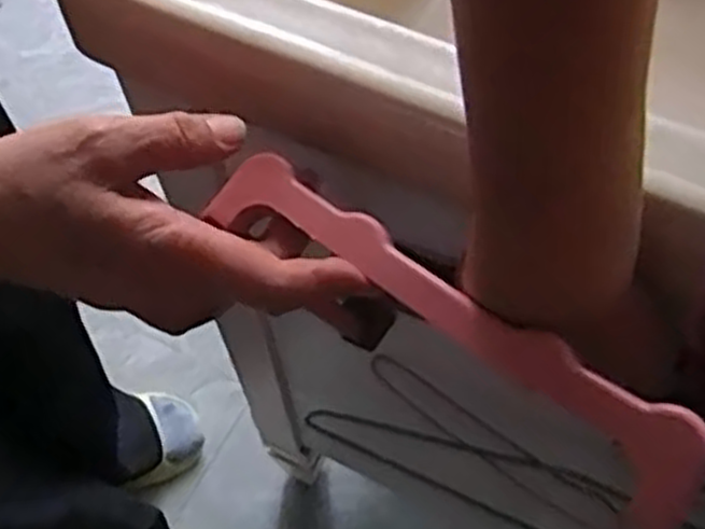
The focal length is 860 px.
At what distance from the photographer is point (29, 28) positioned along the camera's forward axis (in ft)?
4.92

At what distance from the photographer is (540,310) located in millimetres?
319

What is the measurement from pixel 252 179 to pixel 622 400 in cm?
16.6

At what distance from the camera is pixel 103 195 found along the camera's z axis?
296mm

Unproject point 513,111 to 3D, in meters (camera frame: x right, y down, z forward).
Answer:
(0.053, -0.050, 0.282)

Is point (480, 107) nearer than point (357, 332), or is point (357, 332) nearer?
point (480, 107)

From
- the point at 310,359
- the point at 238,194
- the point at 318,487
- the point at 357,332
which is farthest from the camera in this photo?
the point at 318,487

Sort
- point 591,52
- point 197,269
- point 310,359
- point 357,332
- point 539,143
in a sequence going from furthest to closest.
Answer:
point 310,359 > point 357,332 > point 197,269 > point 539,143 > point 591,52

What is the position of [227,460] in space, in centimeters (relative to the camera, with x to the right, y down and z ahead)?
(-15.9, 24.9, 109.7)

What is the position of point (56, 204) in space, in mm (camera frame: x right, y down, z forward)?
(-102, -21, 292)

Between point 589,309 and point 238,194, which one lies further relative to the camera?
point 238,194

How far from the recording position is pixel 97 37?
0.40 metres

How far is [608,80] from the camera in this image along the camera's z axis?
0.843ft

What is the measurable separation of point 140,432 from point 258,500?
0.558 ft

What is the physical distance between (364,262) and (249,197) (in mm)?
60

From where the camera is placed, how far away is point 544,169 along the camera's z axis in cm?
28.8

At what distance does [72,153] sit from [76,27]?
0.440 ft

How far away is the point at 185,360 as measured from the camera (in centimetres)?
119.7

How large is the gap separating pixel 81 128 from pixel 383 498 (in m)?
0.83

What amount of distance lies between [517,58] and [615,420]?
0.12 meters

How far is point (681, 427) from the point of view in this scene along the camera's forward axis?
0.28 meters

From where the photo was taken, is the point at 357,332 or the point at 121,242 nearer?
the point at 121,242

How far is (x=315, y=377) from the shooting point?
0.83 meters
